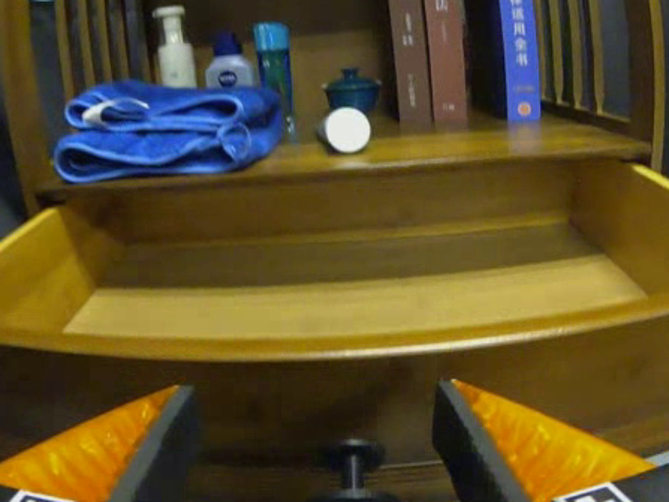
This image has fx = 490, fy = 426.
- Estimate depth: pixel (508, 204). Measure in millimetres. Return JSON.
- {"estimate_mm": 476}
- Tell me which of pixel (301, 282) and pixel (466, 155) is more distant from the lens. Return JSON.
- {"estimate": "pixel (301, 282)"}
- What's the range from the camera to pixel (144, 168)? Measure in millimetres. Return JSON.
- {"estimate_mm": 363}
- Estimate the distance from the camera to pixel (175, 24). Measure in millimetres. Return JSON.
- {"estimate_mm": 511}
